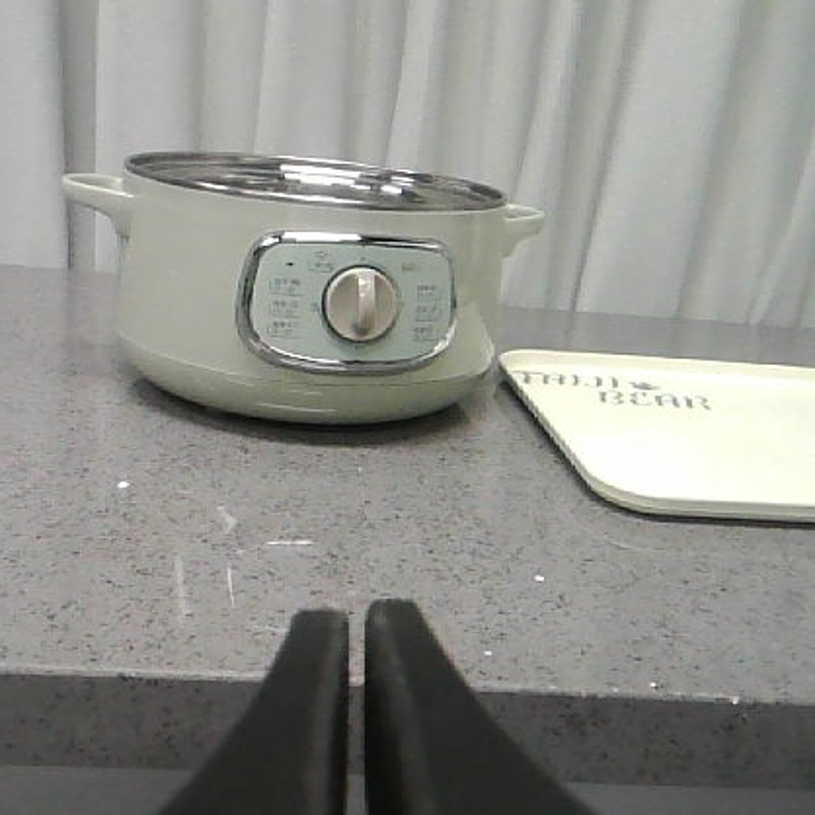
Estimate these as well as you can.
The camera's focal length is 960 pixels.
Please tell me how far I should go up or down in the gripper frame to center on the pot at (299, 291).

down: 4.9 centimeters

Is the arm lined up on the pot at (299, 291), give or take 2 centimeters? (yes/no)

no

